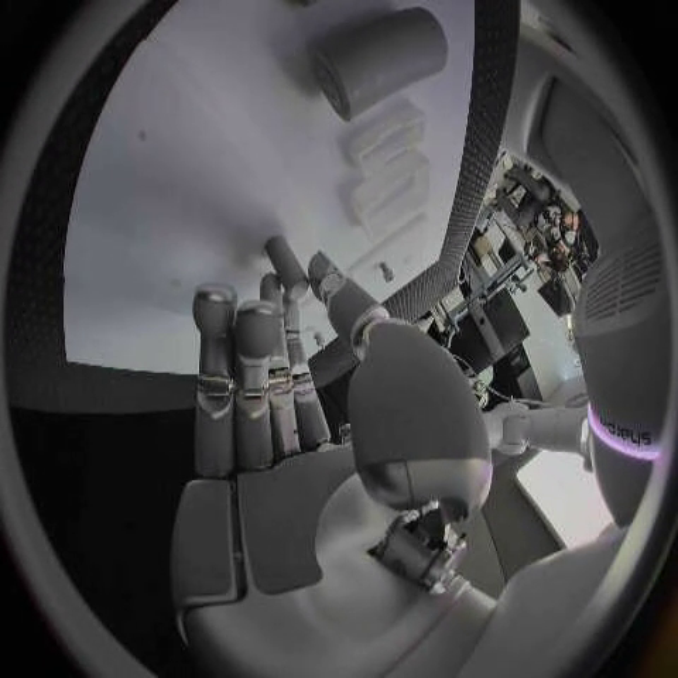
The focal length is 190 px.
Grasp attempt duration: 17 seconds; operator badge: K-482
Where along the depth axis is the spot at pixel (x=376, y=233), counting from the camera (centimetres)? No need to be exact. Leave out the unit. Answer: 18
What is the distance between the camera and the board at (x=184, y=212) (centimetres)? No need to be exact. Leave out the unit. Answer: 7
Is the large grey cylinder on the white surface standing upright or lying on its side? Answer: The large grey cylinder is lying on its side.
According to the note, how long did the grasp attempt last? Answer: The grasp attempt lasted 17 seconds.
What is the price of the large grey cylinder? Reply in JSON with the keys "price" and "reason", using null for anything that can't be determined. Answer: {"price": null, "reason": "The price can't be told from the photo."}
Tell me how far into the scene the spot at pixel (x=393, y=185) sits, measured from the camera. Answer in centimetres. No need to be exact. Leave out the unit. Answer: 14
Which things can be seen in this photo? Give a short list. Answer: robotic hand, grey cylinders, pale rectangular frames, white surface, background clutter
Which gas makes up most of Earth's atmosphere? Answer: Nitrogen makes up most of Earth's atmosphere.
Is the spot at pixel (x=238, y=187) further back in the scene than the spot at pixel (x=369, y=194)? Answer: no
